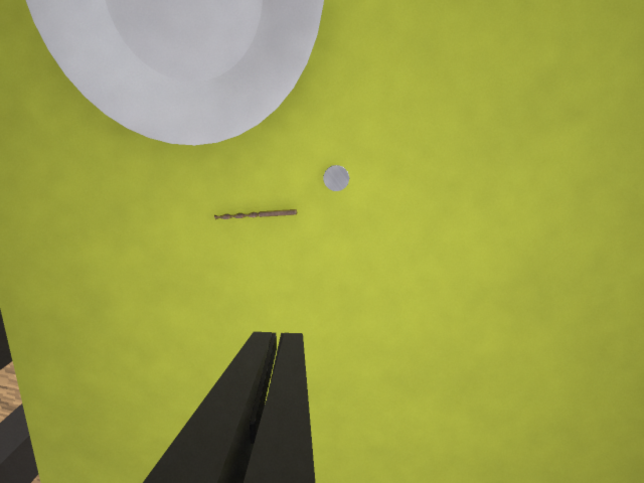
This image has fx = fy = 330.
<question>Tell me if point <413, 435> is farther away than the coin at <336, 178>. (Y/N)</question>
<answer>Y</answer>
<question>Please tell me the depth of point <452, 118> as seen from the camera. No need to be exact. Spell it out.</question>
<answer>two hundred seven millimetres</answer>
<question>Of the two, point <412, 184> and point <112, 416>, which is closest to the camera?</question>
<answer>point <412, 184></answer>
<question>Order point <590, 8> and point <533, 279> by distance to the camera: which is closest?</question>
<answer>point <590, 8></answer>
